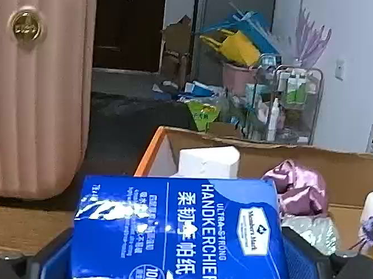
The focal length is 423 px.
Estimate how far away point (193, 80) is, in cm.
298.7
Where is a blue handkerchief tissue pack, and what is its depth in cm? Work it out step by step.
Pixel: (180, 243)
Opposite edges: (70, 249), (284, 255)
Apparent size = sqrt((284 - 70)**2 + (255 - 249)**2) = 214 px
Physical size ~ 6.7 cm
Distance = focal length * physical size / apparent size = 423 * 6.7 / 214 = 13.2 cm
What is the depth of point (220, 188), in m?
0.147
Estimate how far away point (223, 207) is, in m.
0.141
